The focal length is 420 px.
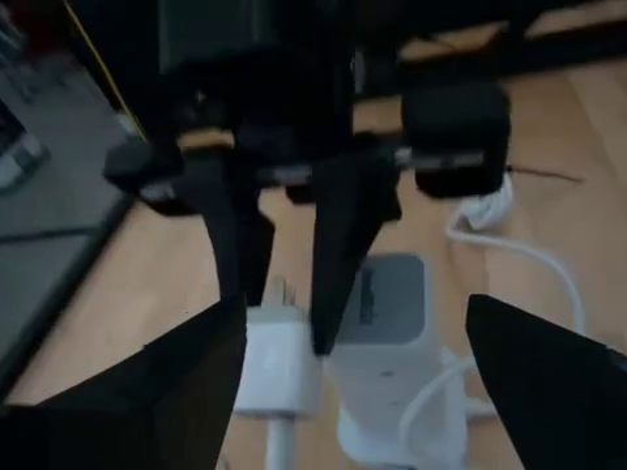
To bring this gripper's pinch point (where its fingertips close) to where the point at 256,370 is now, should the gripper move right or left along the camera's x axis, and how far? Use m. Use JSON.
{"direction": "left", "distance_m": 0.032}

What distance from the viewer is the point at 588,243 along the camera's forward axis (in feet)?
1.210

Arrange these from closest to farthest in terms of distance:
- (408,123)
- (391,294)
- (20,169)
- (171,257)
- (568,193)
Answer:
1. (408,123)
2. (391,294)
3. (568,193)
4. (171,257)
5. (20,169)

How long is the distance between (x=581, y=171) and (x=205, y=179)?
1.335 feet

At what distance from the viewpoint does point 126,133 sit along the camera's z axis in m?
2.956

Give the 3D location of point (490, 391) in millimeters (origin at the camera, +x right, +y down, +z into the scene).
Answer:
(40, 35, 94)

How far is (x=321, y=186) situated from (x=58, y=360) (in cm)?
42.1

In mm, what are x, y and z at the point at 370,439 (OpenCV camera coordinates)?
(37, 134, 274)

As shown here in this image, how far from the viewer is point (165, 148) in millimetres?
199

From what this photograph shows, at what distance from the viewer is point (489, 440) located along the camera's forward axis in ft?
0.931

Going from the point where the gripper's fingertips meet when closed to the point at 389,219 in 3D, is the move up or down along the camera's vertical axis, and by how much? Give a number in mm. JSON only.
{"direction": "up", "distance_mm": 27}

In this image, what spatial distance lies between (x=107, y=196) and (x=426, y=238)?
236.4 centimetres

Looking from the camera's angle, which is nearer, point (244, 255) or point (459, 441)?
point (244, 255)

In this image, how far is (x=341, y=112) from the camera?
7.40 inches

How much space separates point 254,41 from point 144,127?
151.7 centimetres

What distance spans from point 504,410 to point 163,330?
403 millimetres

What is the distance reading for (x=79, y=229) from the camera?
2.236 meters

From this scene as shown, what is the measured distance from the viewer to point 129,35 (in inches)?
49.96

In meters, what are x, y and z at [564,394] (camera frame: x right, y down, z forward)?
(0.042, 0.027, 0.070)

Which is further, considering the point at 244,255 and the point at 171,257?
the point at 171,257

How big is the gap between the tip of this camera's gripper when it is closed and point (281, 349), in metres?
0.057

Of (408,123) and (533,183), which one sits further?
(533,183)

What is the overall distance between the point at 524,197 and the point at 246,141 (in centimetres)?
33.7

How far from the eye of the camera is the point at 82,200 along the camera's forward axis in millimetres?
2438

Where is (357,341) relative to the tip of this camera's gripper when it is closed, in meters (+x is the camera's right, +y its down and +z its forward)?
(0.010, 0.030, 0.089)

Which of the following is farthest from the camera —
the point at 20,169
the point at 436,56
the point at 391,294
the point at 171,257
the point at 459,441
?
the point at 20,169

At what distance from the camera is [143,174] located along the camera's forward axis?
0.197 metres
